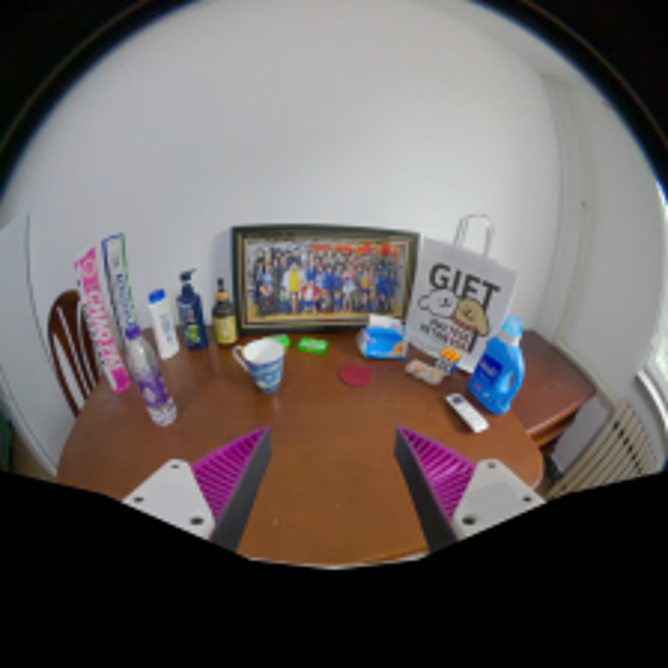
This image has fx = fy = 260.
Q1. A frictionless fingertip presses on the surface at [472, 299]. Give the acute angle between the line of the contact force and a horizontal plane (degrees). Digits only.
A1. 2

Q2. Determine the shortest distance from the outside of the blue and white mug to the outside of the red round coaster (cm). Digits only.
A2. 15.4

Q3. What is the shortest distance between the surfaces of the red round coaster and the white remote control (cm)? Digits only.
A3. 19.6

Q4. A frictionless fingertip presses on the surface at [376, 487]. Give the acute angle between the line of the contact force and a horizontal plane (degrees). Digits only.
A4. 90

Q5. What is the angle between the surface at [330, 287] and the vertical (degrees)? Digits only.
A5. 11

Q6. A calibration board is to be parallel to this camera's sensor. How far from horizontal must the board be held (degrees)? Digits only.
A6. 60

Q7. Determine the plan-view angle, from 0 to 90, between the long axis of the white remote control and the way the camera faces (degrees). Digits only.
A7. 20

